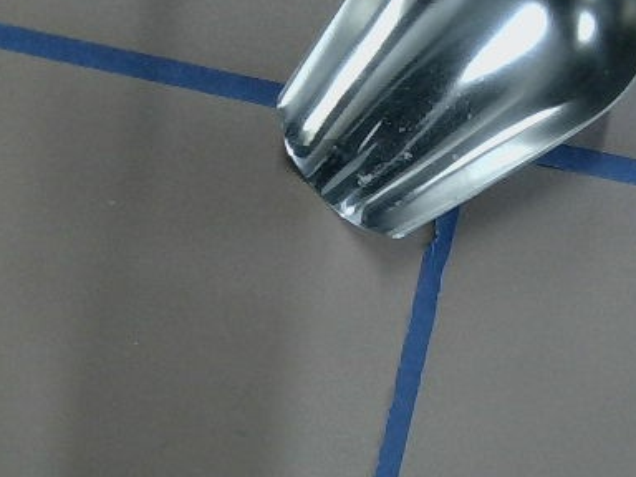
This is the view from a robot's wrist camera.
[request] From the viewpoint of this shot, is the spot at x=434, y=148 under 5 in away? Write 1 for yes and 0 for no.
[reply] 0
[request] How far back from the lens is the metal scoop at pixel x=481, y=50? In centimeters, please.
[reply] 28.5 cm.
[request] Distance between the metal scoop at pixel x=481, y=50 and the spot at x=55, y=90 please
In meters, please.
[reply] 0.172 m.
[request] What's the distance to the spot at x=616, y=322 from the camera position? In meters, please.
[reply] 0.308 m.
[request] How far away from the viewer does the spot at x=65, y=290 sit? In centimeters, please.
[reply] 32.5 cm.
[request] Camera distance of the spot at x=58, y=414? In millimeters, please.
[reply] 328 mm.
